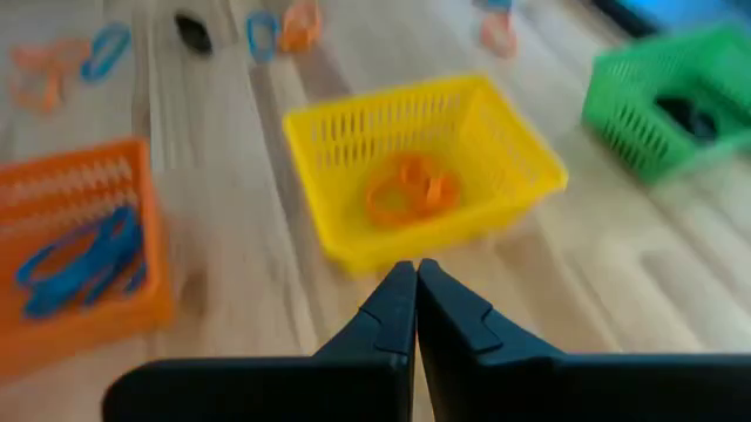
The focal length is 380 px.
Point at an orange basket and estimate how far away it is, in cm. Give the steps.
Position in the image: (63, 189)
Edge pixels: (54, 156), (89, 348)
Size in pixels = √((89 − 54)² + (348 − 156)²) = 195 px
Physical size ≈ 11.7 cm
Depth = focal length × physical size / size in pixels = 380 × 11.7 / 195 = 22.8 cm
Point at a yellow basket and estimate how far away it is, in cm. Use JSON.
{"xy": [444, 117], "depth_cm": 29.6}
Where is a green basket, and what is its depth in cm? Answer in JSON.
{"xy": [692, 65], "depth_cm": 35.3}
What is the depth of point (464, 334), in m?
0.064
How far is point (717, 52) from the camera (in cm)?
34.0
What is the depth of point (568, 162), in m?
0.313
